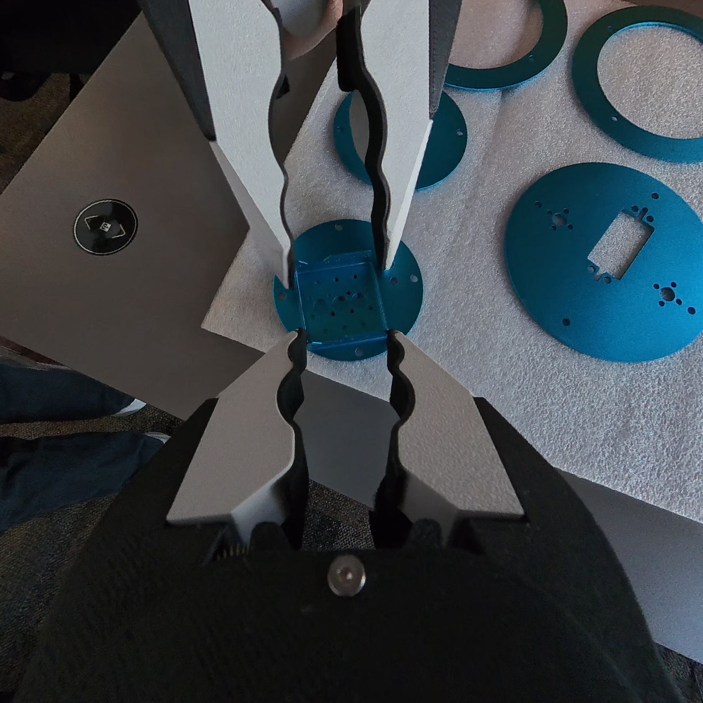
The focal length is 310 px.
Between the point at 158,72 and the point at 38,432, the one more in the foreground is the point at 158,72.
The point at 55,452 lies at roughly 47 centimetres from the camera.
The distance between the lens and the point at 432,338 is 17 centimetres.
